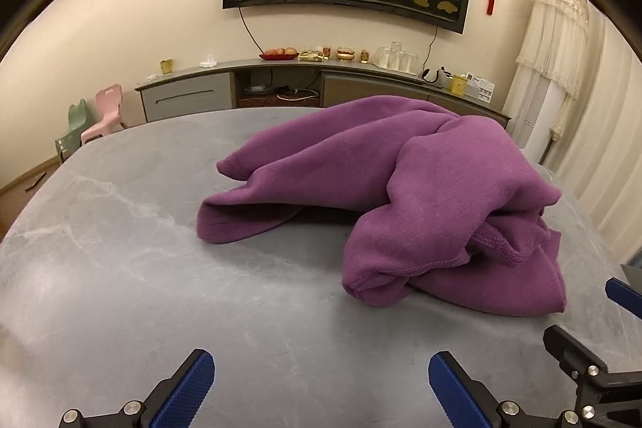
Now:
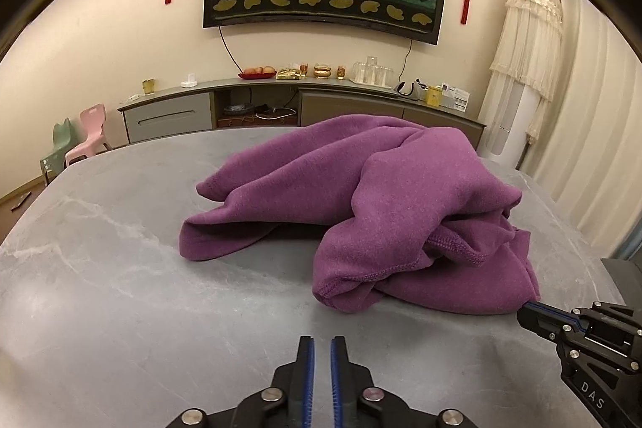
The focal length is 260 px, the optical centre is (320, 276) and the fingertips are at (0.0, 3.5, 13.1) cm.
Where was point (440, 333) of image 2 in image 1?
[469, 333]
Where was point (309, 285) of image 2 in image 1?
[336, 274]
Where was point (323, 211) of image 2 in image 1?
[353, 196]
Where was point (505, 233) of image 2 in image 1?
[542, 234]
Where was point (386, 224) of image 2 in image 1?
[429, 215]
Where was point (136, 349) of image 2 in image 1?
[147, 338]
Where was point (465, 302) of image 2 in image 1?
[495, 302]
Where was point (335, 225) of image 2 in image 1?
[368, 212]
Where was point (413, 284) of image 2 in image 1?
[446, 279]
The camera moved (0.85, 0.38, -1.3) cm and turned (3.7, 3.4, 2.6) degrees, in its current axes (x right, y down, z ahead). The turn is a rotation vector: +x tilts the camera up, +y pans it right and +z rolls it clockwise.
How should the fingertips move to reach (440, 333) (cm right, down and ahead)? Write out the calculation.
Same point in image 1: (469, 333)
Lens distortion: too large to triangulate
Estimated depth ≈ 17.8 cm
Right of the camera ≈ 9.1 cm
Down from the camera ≈ 4.3 cm
From the fingertips = (right, down, depth) - fingertips = (9.1, 4.3, 17.8) - (0.0, 3.5, 13.1) = (9.1, 0.8, 4.7) cm
Between the fingers? no
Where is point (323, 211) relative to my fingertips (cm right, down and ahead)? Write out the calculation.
Same point in image 1: (353, 196)
Lens distortion: too large to triangulate
Estimated depth ≈ 19.5 cm
Right of the camera = (x - centre x) · depth / focal length = (323 - 320) · 19.5 / 260 = 0.2 cm
Down from the camera = (y - centre y) · depth / focal length = (211 - 276) · 19.5 / 260 = -4.9 cm
From the fingertips = (right, down, depth) - fingertips = (0.2, -4.9, 19.5) - (0.0, 3.5, 13.1) = (0.2, -8.4, 6.4) cm
Between the fingers? no
